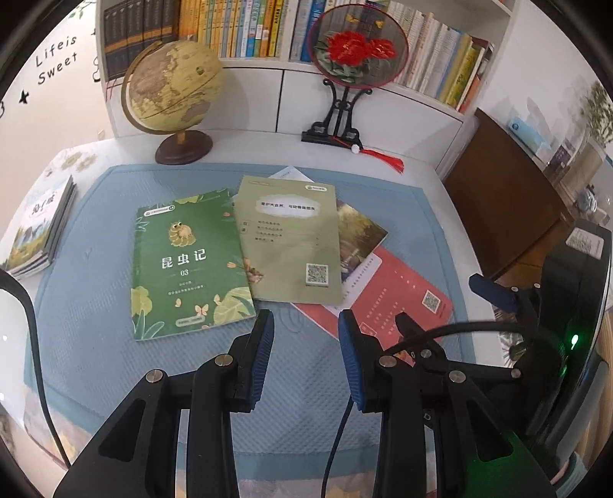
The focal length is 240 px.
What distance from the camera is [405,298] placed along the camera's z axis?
30.8 cm

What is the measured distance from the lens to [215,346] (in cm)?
24.0

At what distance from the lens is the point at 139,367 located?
0.666 feet

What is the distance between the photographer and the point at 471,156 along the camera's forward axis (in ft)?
1.56

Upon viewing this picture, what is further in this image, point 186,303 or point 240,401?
point 186,303

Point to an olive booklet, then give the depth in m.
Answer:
(287, 238), 0.325 m

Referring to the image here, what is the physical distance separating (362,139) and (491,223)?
381 millimetres

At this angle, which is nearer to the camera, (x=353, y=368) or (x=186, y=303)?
(x=353, y=368)

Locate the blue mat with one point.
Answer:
(84, 307)

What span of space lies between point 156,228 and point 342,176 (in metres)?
0.35

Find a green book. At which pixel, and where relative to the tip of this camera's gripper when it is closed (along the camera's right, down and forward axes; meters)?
(184, 264), offset (-0.158, -0.023, 0.151)

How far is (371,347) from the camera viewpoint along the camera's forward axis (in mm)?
88

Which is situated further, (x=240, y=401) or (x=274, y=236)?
(x=274, y=236)

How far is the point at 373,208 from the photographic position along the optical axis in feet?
1.31

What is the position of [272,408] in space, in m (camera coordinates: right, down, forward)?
(-0.035, 0.165, 0.214)

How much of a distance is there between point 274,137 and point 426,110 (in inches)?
15.24

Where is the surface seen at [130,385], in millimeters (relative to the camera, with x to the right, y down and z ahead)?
(-204, 152, 188)

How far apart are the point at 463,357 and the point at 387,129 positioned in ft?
1.72

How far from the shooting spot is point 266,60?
365 millimetres

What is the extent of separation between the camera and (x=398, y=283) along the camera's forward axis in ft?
1.04
